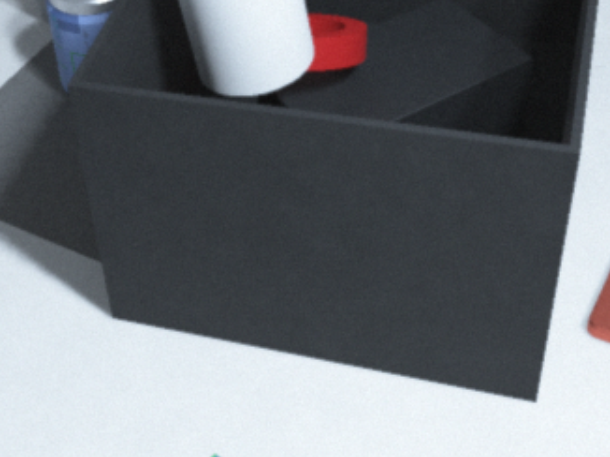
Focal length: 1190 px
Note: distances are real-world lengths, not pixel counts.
the spot at pixel 174,274 ↔ the spot at pixel 494,154 distance ... 0.25 m
farthest of the spot at pixel 521,103 and the spot at pixel 494,154 ... the spot at pixel 521,103
lens-to-spot at pixel 378,328 distance ... 0.81 m
the spot at pixel 174,274 camera depth ... 0.82 m
camera depth of the spot at pixel 116,323 ... 0.87 m
the spot at pixel 573,403 distance from viewpoint ... 0.82 m
the spot at pixel 412,253 depth ... 0.75 m
